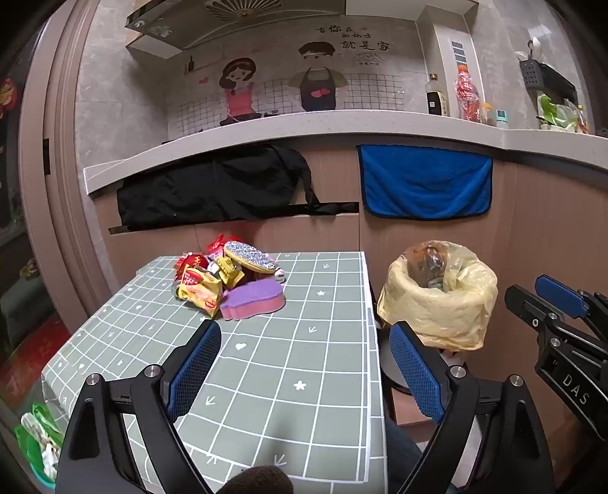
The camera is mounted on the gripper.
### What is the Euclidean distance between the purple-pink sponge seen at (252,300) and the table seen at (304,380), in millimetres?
160 mm.

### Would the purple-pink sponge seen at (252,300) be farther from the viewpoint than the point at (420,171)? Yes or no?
No.

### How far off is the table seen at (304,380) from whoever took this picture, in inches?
10.0 in.

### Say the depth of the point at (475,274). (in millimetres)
383 mm.

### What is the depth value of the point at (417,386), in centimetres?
7.2 cm.

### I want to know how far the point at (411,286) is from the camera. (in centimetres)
40.1 cm.

